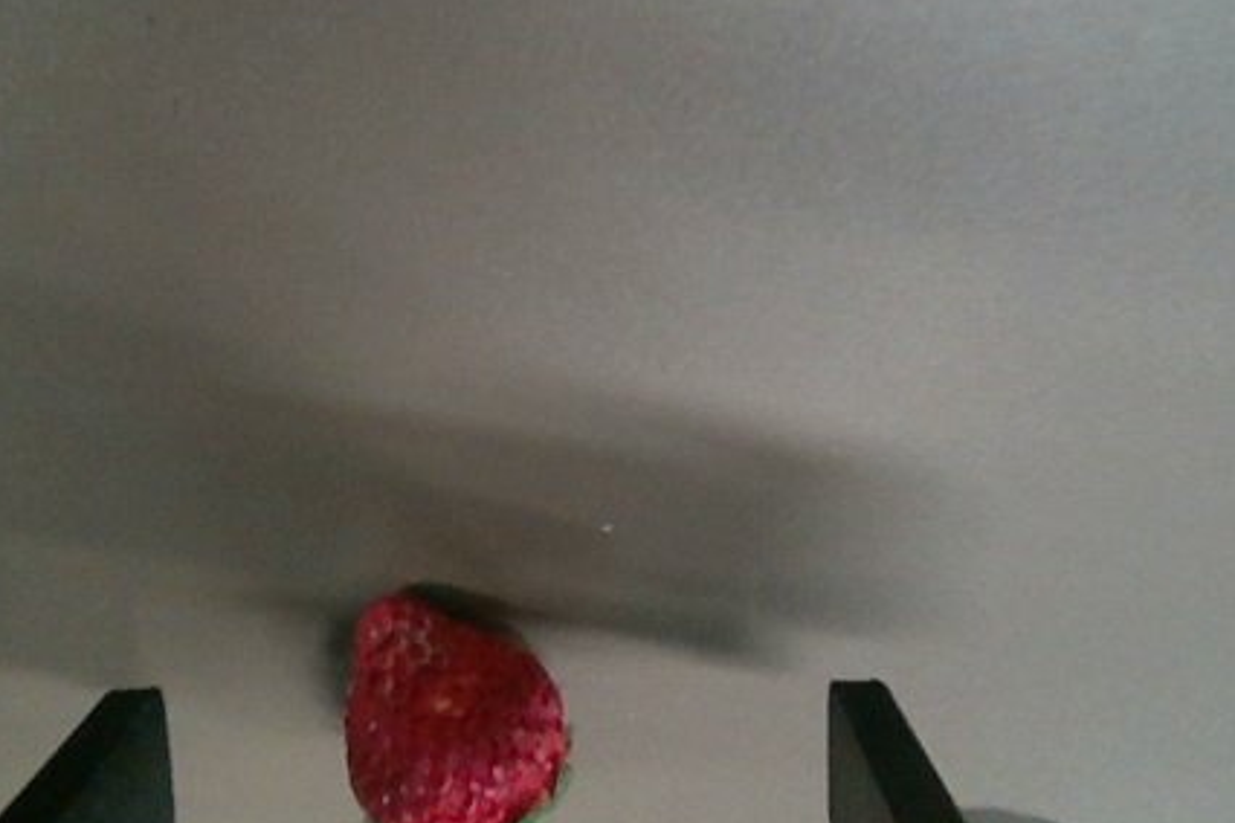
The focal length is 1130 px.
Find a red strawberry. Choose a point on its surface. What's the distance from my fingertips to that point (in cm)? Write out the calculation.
Where the fingertips would meet: at (501, 708), depth ~ 16.4 cm
Red strawberry: at (456, 728), depth ~ 15.1 cm
Forward = object depth - fingertip depth = 15.1 - 16.4 = -1.3 cm
Right of the fingertips ~ -0.5 cm
Down from the fingertips ~ -0.2 cm
Distance = sqrt(forward**2 + right**2 + down**2) = sqrt((-1.3)**2 + (-0.5)**2 + (-0.2)**2) = 1.4 cm
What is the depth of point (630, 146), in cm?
13.1
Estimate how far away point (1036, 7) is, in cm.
12.6
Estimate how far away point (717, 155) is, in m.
0.132
